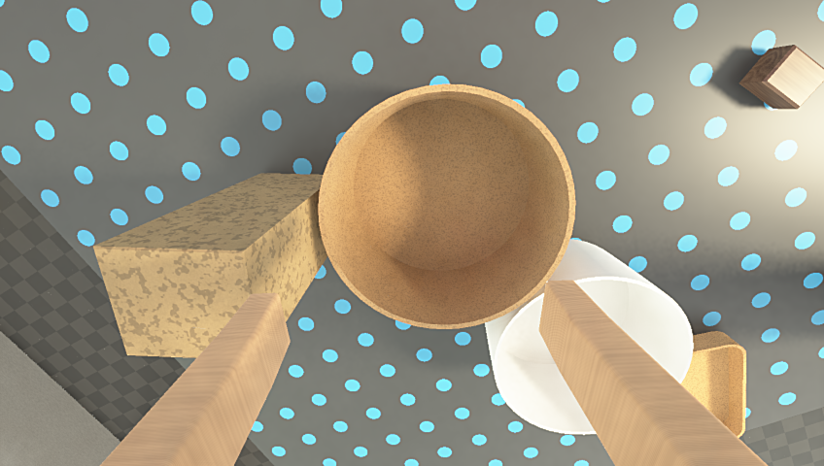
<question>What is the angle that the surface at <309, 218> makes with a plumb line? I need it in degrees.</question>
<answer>0</answer>
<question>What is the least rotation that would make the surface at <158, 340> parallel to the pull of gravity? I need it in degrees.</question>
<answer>90</answer>
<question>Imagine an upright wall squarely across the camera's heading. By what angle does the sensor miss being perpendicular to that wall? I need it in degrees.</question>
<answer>20</answer>
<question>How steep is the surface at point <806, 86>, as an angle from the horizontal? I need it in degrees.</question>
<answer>0</answer>
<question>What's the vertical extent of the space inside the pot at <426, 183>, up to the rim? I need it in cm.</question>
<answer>7.3</answer>
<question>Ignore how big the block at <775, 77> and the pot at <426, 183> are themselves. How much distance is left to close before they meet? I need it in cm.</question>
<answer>14.5</answer>
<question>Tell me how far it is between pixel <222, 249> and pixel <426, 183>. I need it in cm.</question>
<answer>16.6</answer>
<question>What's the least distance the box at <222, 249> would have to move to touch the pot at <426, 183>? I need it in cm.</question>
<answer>0.7</answer>
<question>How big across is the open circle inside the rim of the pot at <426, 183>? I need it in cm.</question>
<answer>14.2</answer>
